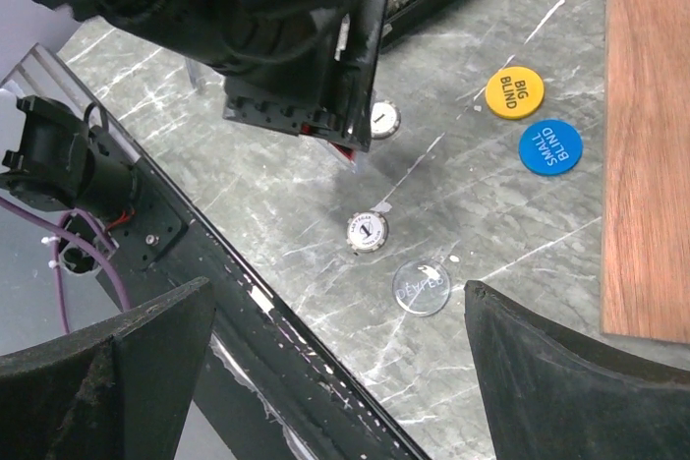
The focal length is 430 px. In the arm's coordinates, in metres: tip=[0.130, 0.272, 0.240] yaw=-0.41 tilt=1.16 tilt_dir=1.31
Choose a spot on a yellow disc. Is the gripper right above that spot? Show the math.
Yellow disc: at (515, 88)
Spot straight below the gripper: (431, 324)
Error right in the picture ≈ 0.085 m
Error up in the picture ≈ 0.206 m
Picture right, in the arm's axes = (cos(yaw), sin(yaw)) = (cos(-0.41), sin(-0.41)) = (0.917, -0.399)
Picture up, in the arm's axes = (-sin(yaw), cos(yaw)) = (0.399, 0.917)
Move = error right × picture right + error up × picture up = 0.085 × (0.917, -0.399) + 0.206 × (0.399, 0.917) = (0.160, 0.155) m
Goal = tip + move = (0.130, 0.272) + (0.160, 0.155) = (0.290, 0.427) m
Length of the move = √(0.160² + 0.155²) = 0.223 m
Lined up (within 0.02 m)? 0.223 ≥ 0.02, so no
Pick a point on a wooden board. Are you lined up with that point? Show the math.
Wooden board: at (683, 199)
Spot straight below the gripper: (431, 324)
Error right in the picture ≈ 0.194 m
Error up in the picture ≈ 0.089 m
Picture right, in the arm's axes = (cos(yaw), sin(yaw)) = (cos(-0.41), sin(-0.41)) = (0.917, -0.399)
Picture up, in the arm's axes = (-sin(yaw), cos(yaw)) = (0.399, 0.917)
Move = error right × picture right + error up × picture up = 0.194 × (0.917, -0.399) + 0.089 × (0.399, 0.917) = (0.213, 0.004) m
Goal = tip + move = (0.130, 0.272) + (0.213, 0.004) = (0.343, 0.276) m
Length of the move = √(0.213² + 0.004²) = 0.213 m
Lined up (within 0.02 m)? 0.213 ≥ 0.02, so no
